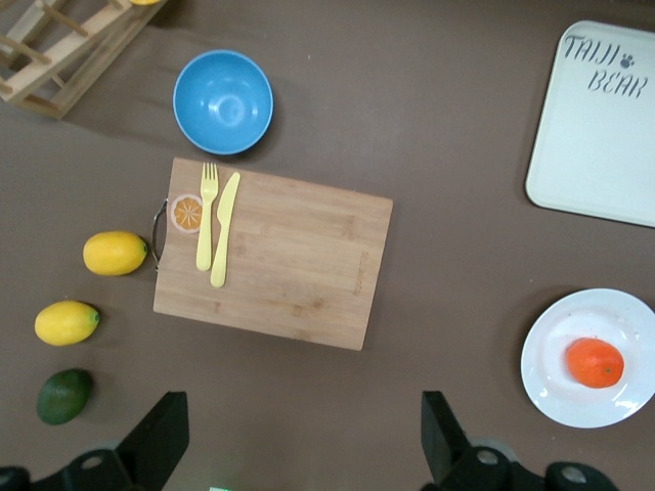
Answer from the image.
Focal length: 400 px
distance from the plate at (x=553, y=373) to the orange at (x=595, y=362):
0.070 m
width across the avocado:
0.067 m
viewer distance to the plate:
0.627 m
